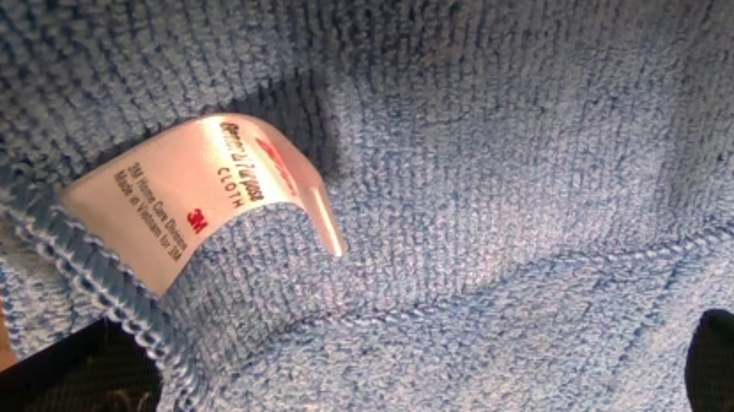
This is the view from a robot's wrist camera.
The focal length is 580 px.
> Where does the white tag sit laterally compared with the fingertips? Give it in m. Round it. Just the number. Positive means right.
-0.03
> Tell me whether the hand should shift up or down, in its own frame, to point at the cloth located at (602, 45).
up
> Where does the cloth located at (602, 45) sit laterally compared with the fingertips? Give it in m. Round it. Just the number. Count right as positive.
+0.03
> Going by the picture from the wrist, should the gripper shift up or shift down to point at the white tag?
up
